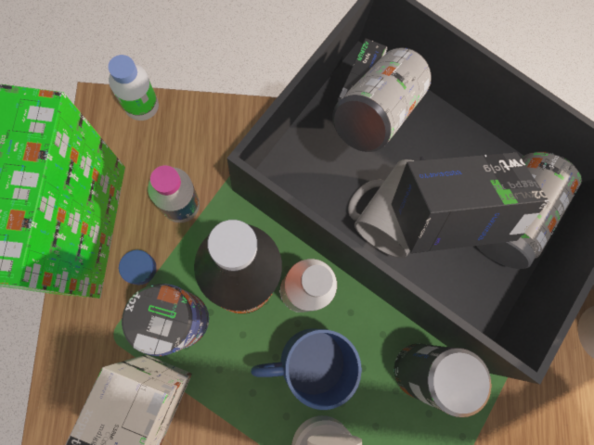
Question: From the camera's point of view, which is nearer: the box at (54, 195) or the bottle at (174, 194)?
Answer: The box

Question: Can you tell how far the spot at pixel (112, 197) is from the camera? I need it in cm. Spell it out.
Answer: Fifty-five centimetres

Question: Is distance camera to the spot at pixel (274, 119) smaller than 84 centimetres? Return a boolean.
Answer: True

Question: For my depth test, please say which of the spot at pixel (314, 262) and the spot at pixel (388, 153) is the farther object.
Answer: The spot at pixel (388, 153)

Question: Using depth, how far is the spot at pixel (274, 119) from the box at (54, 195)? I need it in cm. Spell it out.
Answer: Twenty-four centimetres

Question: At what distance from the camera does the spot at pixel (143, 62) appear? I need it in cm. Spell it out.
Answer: One hundred thirty-seven centimetres

